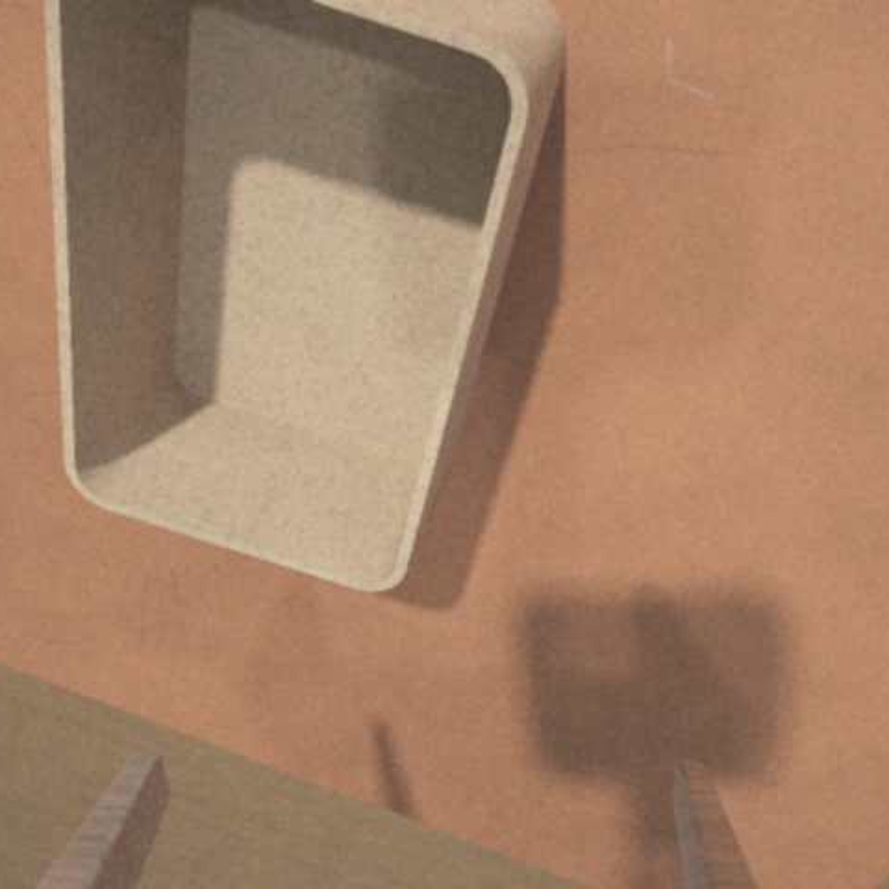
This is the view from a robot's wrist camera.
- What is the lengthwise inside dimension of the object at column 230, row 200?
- about 9.1 cm
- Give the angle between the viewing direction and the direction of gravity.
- about 37°
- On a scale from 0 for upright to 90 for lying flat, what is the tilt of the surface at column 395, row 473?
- about 0°
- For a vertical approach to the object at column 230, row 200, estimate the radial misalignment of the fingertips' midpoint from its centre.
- about 5.8 cm
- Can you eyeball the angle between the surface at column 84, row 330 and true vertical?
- about 0°
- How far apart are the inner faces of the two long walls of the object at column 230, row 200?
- about 5.8 cm
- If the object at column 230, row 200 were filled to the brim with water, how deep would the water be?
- about 3.6 cm
